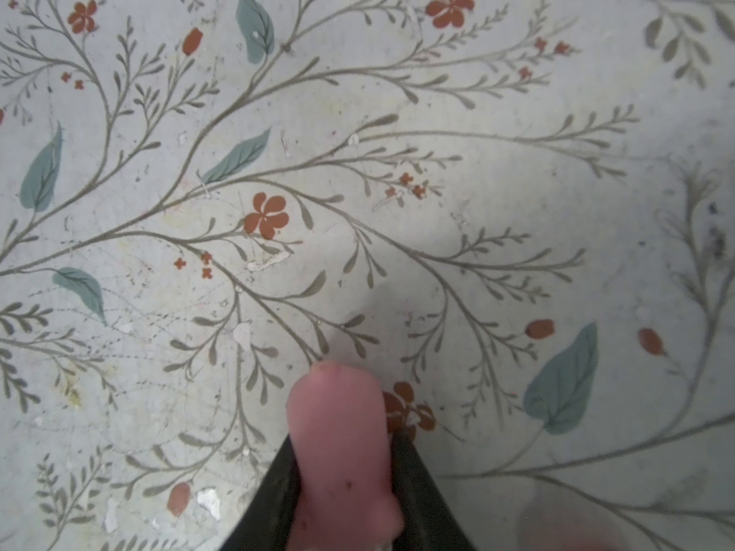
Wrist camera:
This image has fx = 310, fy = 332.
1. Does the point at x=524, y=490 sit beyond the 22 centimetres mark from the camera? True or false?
False
